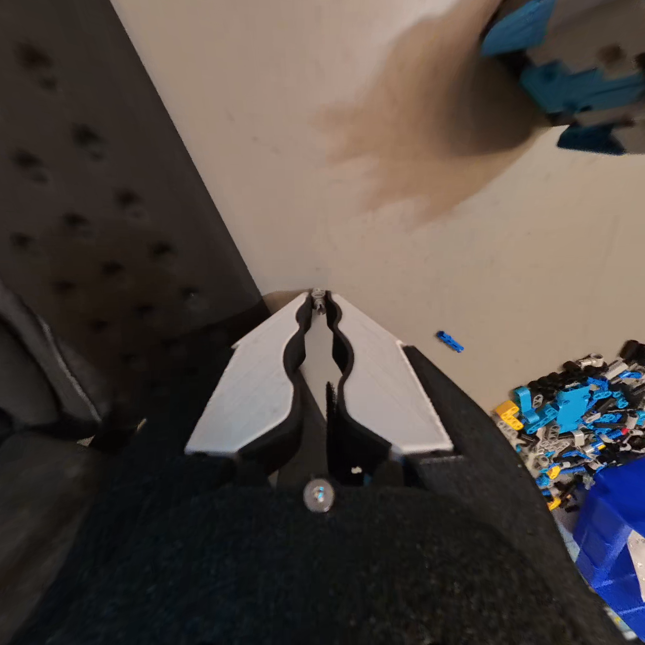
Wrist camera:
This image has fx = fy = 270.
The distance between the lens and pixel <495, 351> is 7.8 inches.
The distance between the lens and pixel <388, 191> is 5.4 inches.
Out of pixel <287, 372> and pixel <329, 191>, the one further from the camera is pixel <329, 191>.
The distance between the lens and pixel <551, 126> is 5.1 inches.
